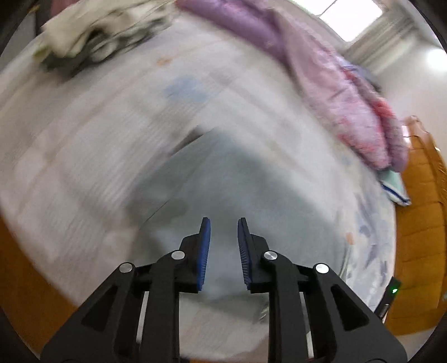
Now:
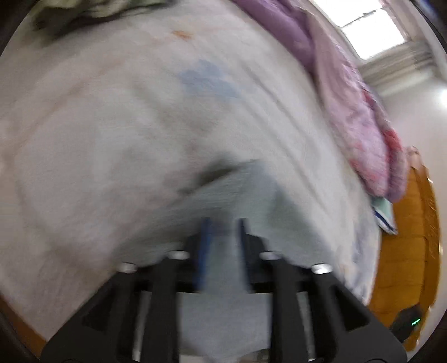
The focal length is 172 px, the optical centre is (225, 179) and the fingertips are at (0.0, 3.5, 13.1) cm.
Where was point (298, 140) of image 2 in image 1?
[270, 121]
